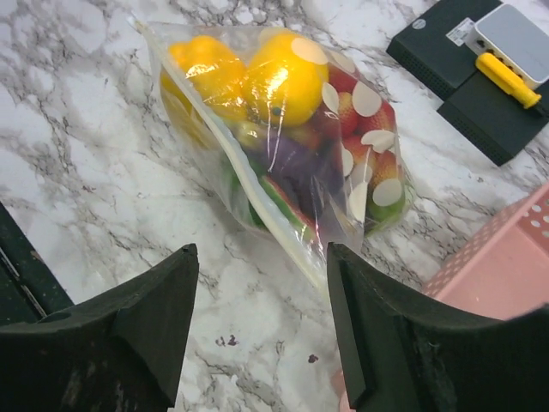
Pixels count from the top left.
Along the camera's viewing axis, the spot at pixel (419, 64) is 40.7 cm out.
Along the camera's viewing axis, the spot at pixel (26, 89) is 39.1 cm out.
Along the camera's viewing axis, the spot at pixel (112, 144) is 37.6 cm out.
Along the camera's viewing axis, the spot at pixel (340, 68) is 25.9 cm out.
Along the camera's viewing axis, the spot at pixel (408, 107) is 41.1 cm out.
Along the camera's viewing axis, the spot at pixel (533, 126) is 38.2 cm out.
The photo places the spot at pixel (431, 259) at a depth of 35.6 cm.
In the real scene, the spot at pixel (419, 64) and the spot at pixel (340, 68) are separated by 20.6 cm, point to point.
